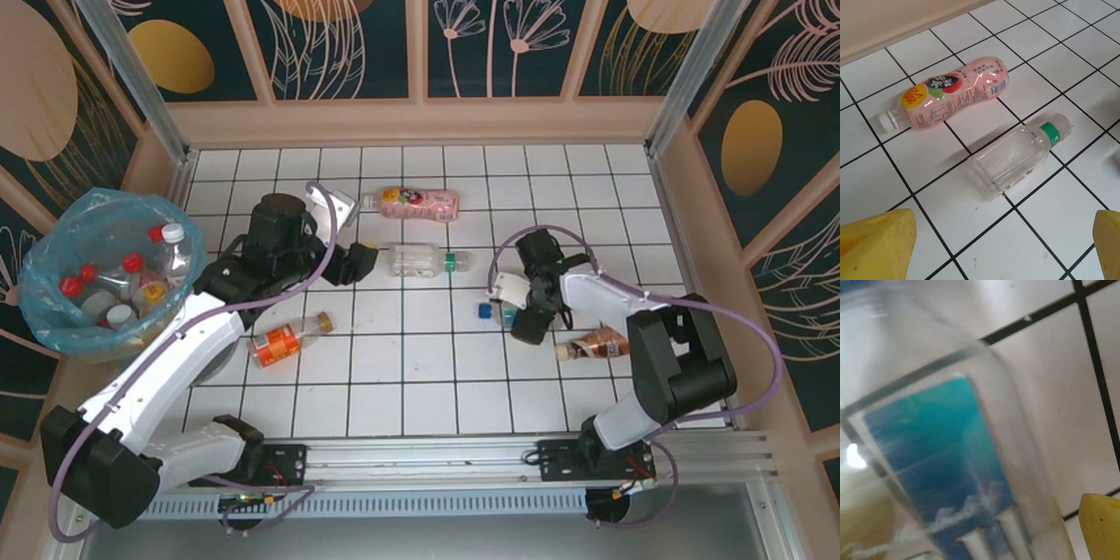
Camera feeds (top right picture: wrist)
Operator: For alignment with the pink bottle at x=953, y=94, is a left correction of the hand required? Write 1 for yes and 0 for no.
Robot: 1
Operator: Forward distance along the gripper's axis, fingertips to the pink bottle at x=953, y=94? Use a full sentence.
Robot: Projected onto the approach axis, the distance from the fingertips to the pink bottle at x=953, y=94 comes to 280 millimeters.
